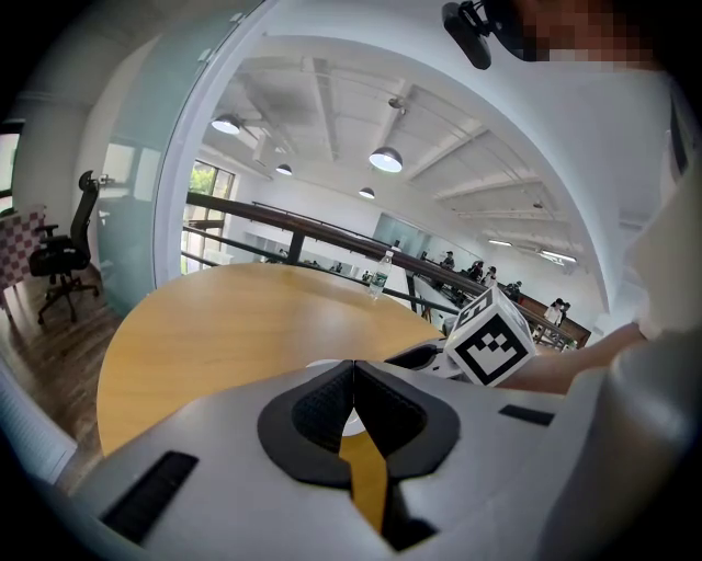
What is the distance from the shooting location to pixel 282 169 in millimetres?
4835

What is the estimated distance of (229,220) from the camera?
16.643 ft

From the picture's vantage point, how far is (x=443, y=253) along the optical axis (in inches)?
251.04

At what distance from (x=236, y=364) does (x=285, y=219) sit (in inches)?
29.97

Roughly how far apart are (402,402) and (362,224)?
252.99 inches

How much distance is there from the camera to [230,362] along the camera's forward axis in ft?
0.791

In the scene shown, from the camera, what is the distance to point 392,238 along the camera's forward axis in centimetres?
623.4

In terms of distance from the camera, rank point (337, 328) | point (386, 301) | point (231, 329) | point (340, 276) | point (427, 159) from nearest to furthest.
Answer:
point (231, 329)
point (337, 328)
point (386, 301)
point (340, 276)
point (427, 159)

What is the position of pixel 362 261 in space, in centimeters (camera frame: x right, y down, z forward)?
(36.5, -65.7, 595.1)

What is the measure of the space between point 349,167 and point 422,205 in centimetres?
318.5

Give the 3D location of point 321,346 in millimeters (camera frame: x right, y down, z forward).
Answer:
(-72, 160, 371)

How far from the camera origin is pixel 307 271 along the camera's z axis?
827mm

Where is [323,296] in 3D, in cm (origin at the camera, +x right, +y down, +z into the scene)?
(-11.2, 6.5, 62.4)

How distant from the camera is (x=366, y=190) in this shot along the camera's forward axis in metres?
5.091

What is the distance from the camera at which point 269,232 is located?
19.968ft

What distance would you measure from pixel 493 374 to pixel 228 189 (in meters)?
7.497

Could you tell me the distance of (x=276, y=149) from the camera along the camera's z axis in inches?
145.42

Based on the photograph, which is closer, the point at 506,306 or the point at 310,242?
the point at 506,306

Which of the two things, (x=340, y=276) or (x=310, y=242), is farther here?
(x=310, y=242)

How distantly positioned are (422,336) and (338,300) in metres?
0.350

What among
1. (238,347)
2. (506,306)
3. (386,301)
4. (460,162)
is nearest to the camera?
(506,306)

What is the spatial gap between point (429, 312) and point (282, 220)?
18.896ft

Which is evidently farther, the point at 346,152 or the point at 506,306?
the point at 346,152
